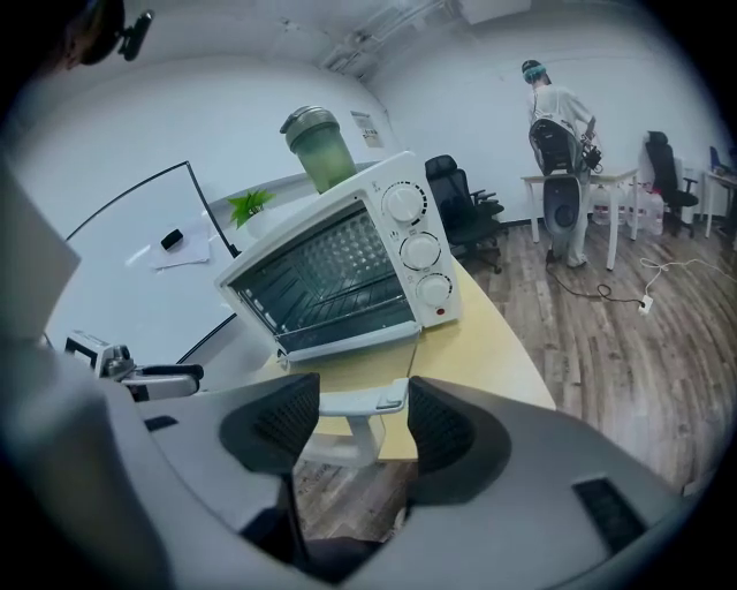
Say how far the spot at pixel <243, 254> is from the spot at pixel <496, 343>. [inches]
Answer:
16.7 in
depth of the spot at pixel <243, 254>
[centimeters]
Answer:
25.0 cm
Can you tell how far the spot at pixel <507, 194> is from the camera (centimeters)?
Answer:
187.7 cm
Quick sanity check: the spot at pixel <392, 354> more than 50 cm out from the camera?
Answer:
No
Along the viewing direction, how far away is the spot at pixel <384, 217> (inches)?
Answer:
7.9 in
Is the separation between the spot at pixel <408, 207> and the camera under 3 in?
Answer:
No
